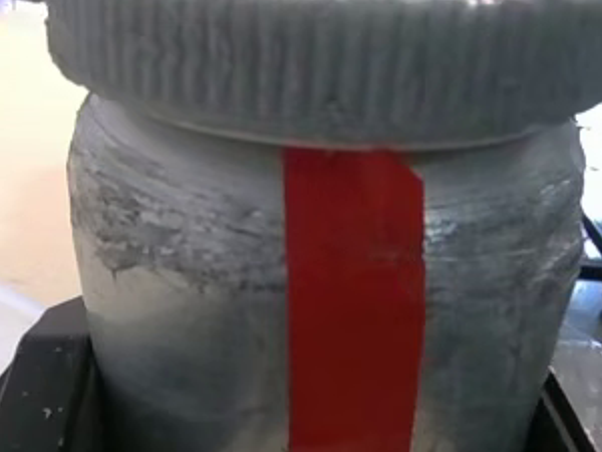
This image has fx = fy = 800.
1. Estimate how far from the lens the jar located at (324, 444) is. (in mm) Answer in a sentence.
Seen from the camera, the jar located at (324, 444) lies at a depth of 63 millimetres.
2. Estimate how far from the lens the spot at (197, 438) is. (in mm) Answer in a sentence.
Seen from the camera, the spot at (197, 438) lies at a depth of 65 millimetres.
3. Estimate how far from the lens the spot at (239, 338) is. (in mm) Answer in a sentence.
Seen from the camera, the spot at (239, 338) lies at a depth of 60 millimetres.
4. Estimate how far from the lens the spot at (159, 290) is. (in mm) Answer in a sentence.
Seen from the camera, the spot at (159, 290) lies at a depth of 61 millimetres.
